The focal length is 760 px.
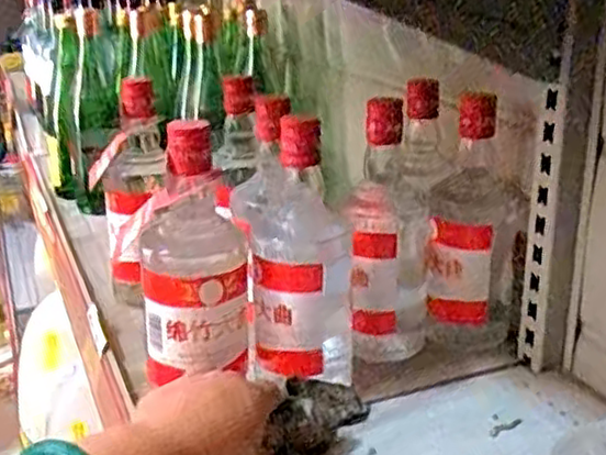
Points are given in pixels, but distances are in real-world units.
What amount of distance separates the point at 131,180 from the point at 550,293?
39.0cm

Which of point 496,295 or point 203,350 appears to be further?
point 496,295

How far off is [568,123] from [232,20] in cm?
67.5

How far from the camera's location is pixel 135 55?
41.03 inches

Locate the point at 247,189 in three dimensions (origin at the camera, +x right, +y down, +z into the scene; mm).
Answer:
(-47, -32, 655)

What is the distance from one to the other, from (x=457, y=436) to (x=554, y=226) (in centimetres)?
18.3

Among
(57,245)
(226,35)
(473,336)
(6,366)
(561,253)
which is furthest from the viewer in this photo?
(6,366)

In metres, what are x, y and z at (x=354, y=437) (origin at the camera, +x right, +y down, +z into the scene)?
(0.037, 0.151, 0.548)

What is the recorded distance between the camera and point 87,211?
3.422ft

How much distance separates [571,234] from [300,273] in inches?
8.71

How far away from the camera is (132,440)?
1.282 ft

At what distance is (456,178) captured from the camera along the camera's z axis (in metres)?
0.65

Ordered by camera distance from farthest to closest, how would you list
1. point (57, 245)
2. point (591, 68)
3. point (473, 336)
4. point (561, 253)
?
1. point (57, 245)
2. point (473, 336)
3. point (561, 253)
4. point (591, 68)

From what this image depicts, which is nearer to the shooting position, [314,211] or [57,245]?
[314,211]

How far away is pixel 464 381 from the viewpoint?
61.7 centimetres

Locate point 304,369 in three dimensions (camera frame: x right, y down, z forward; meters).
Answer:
(0.001, 0.108, 0.582)

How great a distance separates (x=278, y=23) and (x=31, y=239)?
1058 mm

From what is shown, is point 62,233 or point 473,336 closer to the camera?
point 473,336

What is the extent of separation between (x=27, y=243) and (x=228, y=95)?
53.00 inches

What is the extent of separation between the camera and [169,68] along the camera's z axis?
1066 mm

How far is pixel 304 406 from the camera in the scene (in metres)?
0.53

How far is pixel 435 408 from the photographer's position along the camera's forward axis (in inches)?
22.97

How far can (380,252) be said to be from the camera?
0.61 m
